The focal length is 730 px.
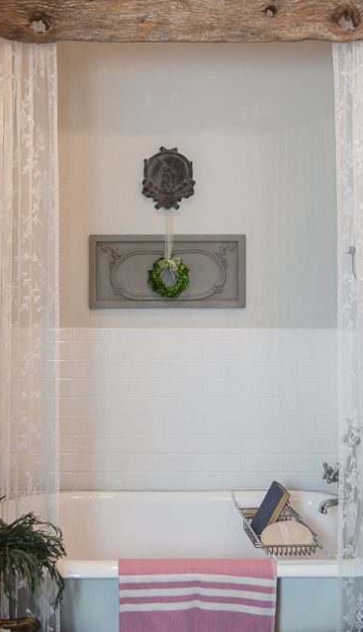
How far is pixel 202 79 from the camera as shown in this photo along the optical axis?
133 inches

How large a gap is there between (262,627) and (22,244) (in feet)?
4.64

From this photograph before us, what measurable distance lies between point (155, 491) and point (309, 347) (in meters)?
0.95

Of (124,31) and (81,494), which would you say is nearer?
(124,31)

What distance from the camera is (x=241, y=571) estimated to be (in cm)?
224

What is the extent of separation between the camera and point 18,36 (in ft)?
7.56

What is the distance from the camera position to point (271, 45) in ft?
11.1

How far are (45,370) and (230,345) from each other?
121cm

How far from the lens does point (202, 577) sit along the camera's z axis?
224cm

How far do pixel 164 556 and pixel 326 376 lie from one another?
1085 mm

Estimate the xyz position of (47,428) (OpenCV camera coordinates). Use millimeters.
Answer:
(-422, 357, 2302)

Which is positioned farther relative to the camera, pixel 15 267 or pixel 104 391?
pixel 104 391

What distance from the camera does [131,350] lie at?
331cm

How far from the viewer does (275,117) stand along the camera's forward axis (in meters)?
3.38

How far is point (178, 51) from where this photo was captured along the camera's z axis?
133 inches

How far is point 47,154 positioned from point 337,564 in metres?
1.58

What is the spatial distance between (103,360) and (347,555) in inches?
57.3

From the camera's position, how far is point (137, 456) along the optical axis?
10.8ft

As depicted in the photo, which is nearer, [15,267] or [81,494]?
[15,267]

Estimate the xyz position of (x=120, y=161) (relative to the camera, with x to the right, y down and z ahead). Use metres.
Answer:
(-0.27, -0.69, 3.36)

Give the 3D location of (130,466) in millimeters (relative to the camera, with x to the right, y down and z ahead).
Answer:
(-233, 681, 3284)
